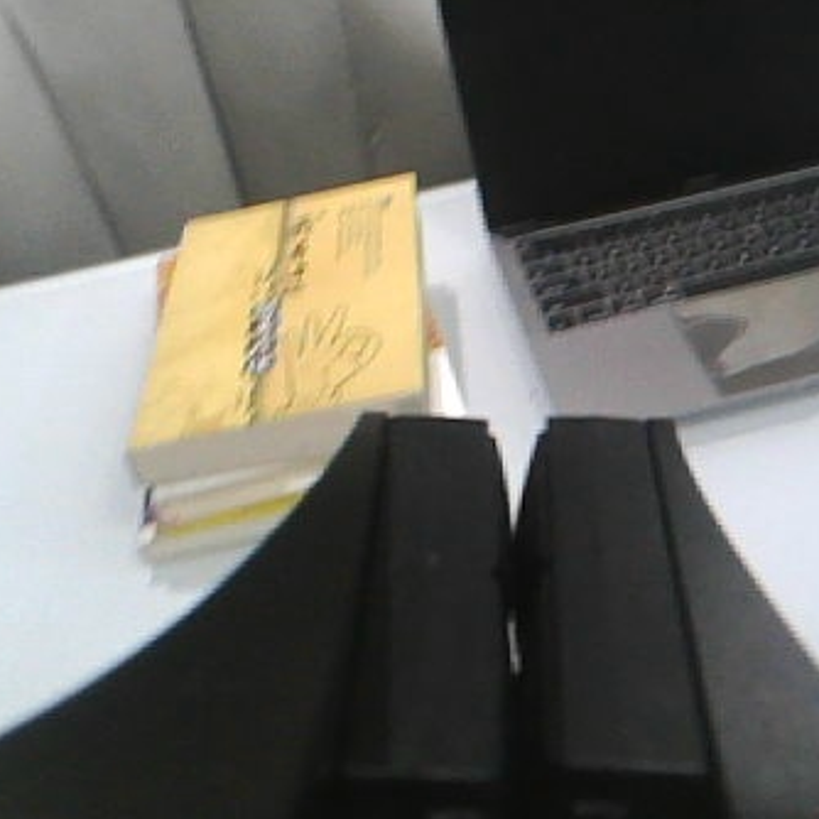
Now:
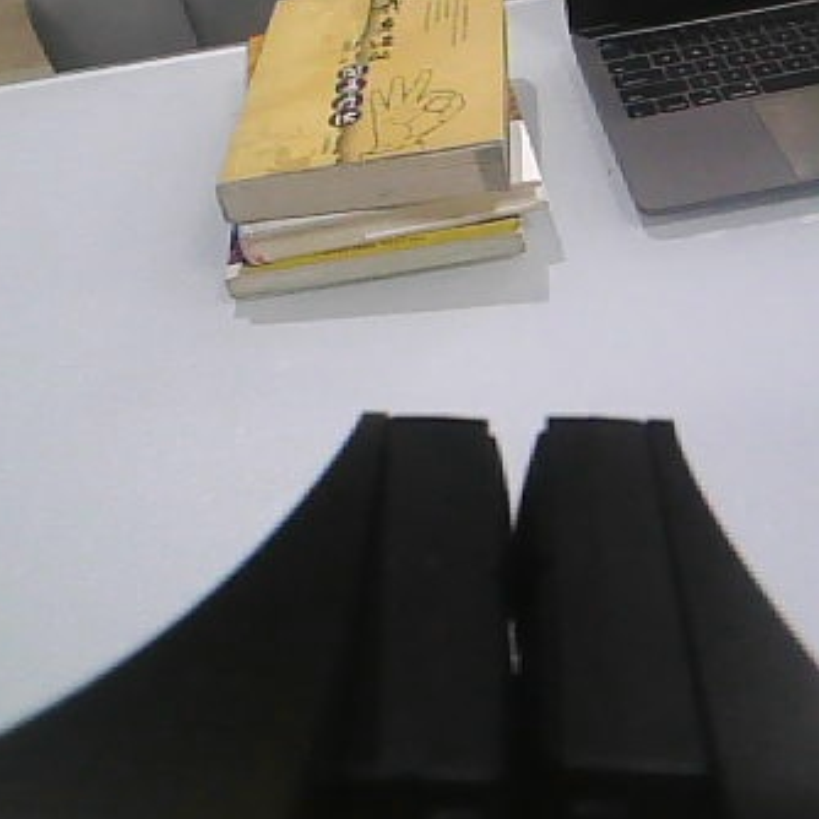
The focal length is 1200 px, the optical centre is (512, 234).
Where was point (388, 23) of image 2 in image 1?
[301, 248]
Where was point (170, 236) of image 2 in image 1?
[80, 490]
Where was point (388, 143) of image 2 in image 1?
[305, 394]
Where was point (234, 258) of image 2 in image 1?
[148, 519]
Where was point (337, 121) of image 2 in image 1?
[251, 368]
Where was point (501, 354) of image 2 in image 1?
hidden
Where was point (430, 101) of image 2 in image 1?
[346, 342]
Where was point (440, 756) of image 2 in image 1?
on the gripper
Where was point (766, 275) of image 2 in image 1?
hidden
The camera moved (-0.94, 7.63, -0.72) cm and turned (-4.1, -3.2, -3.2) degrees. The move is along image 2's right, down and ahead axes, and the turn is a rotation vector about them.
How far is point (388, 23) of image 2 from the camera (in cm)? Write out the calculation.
Match in image 1: (301, 248)
Lens distortion: small
Corrected for the turn = (301, 248) rotated by (4.1, 3.2, 3.2) degrees = (371, 152)
Shift in y = 152 - 23 = 129 px
Pixels from centre = 152 - 234 = -82 px
Depth = (focal length * move down - pixels from centre * move ahead) / shift = (1200 * 7.63 - (-82) * (-0.72)) / 129 = (9156 - 59.04) / 129 = 9096.96 / 129 = 70.5 cm
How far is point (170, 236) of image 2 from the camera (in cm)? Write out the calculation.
Match in image 1: (80, 490)
Lens distortion: small
Corrected for the turn = (80, 490) rotated by (4.1, 3.2, 3.2) degrees = (148, 376)
Shift in y = 376 - 236 = 140 px
Pixels from centre = 376 - 234 = 142 px
Depth = (focal length * move down - pixels from centre * move ahead) / shift = (1200 * 7.63 - 142 * (-0.72)) / 140 = (9156 - (-102.24)) / 140 = 9258.24 / 140 = 66.1 cm
